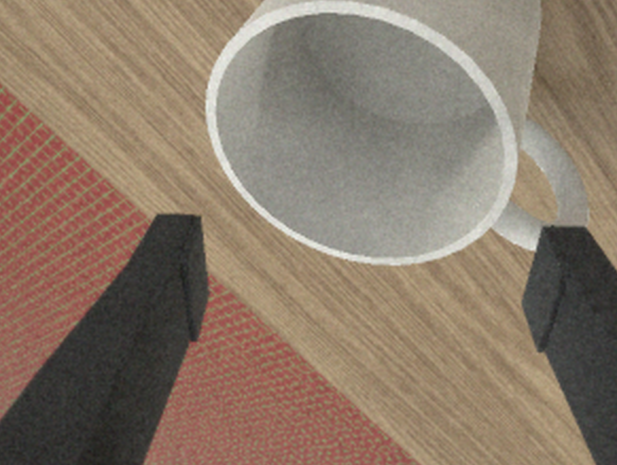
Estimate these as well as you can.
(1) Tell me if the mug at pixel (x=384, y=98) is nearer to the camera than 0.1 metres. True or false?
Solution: False
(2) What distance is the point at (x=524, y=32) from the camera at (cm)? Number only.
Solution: 17.7
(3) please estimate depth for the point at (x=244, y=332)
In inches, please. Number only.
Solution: 81.1
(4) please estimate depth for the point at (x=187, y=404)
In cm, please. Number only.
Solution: 258.7
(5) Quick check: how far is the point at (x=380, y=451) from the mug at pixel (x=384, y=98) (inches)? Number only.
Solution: 88.8
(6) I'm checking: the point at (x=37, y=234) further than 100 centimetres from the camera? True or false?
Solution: True
